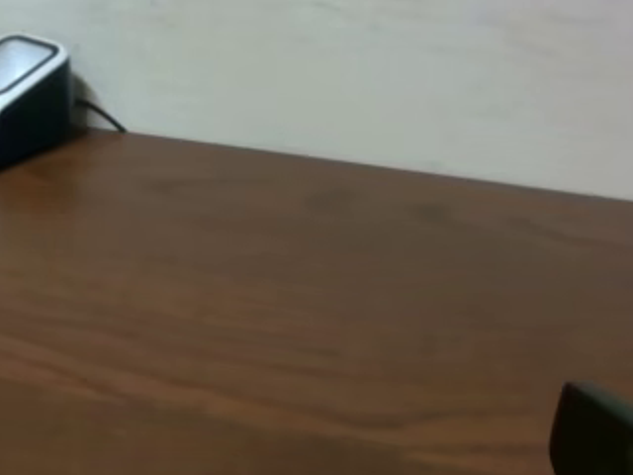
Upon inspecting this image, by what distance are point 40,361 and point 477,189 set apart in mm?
414

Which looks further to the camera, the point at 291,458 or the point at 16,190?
the point at 16,190

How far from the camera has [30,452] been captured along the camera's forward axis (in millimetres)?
277

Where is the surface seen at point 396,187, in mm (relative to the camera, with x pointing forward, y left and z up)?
(583, -67, 45)

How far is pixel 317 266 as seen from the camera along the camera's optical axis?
45.3 cm

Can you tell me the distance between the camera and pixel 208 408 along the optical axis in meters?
0.32

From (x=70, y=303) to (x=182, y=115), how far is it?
0.27 m

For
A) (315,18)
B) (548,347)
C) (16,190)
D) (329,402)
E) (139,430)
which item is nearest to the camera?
(139,430)

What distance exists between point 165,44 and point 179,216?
17.8 cm

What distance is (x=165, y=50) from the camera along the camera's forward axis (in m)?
0.56

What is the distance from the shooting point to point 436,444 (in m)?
0.33

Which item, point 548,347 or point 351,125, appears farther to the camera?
point 351,125

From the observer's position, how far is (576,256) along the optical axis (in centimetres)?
52.1

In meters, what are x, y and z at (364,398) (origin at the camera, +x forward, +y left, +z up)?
(0.349, -0.024, -0.085)

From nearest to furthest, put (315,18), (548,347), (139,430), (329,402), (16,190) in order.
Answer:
1. (139,430)
2. (329,402)
3. (548,347)
4. (16,190)
5. (315,18)

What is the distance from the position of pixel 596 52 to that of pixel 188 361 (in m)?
0.43

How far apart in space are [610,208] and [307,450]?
0.41 meters

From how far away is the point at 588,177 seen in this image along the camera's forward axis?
24.77 inches

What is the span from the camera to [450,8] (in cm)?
55.3

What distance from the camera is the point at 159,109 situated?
1.922ft

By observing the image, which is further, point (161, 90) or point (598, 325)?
point (161, 90)

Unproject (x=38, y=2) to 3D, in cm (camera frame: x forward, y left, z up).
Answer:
(53.9, 24.9, 21.1)

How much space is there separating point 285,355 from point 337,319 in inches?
1.94
